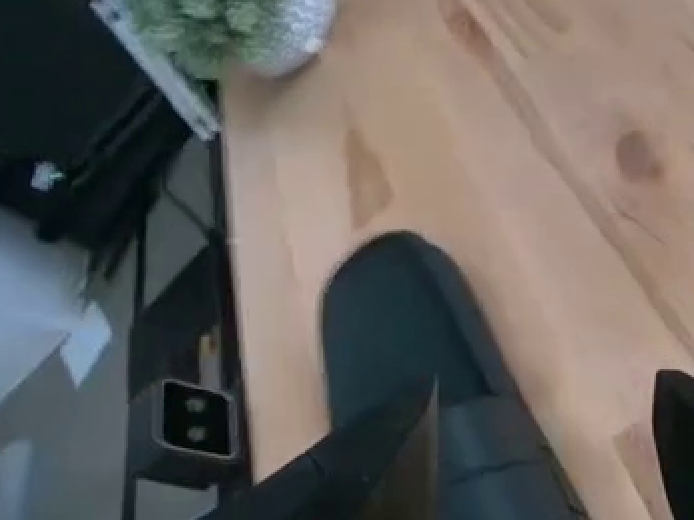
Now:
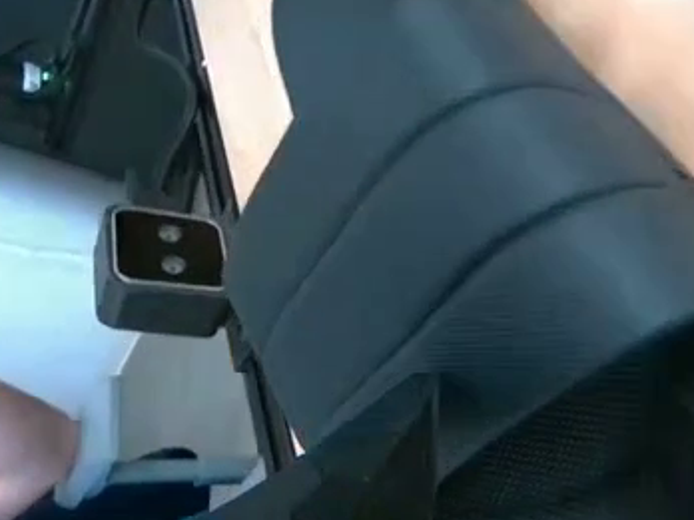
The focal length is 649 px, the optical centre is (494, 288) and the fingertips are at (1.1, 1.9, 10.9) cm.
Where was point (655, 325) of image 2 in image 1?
out of view
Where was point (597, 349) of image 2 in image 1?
out of view
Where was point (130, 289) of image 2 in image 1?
[165, 453]
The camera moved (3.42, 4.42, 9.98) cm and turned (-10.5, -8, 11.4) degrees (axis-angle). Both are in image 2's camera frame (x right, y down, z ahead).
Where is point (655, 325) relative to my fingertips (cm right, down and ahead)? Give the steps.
Same point in image 1: out of view, so can't triangulate
Depth by eye: about 9.1 cm
Right of the camera = (x - centre x) * depth / focal length = (655 - 494) * 9.1 / 649 = 2.3 cm
Down from the camera = (y - centre y) * depth / focal length = (325 - 288) * 9.1 / 649 = 0.5 cm
From the fingertips = (right, down, depth) - fingertips = (2.3, 0.5, 9.1) - (1.1, 1.9, 10.9) = (1.2, -1.4, -1.8) cm
Would closing now pinch that exact spot? no
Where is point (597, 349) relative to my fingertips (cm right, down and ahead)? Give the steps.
Same point in image 1: out of view, so can't triangulate
Depth by eye: about 9.3 cm
Right of the camera = (x - centre x) * depth / focal length = (597 - 494) * 9.3 / 649 = 1.5 cm
Down from the camera = (y - centre y) * depth / focal length = (349 - 288) * 9.3 / 649 = 0.9 cm
From the fingertips = (right, down, depth) - fingertips = (1.5, 0.9, 9.3) - (1.1, 1.9, 10.9) = (0.4, -1.0, -1.6) cm
Would closing now pinch that exact spot? maybe
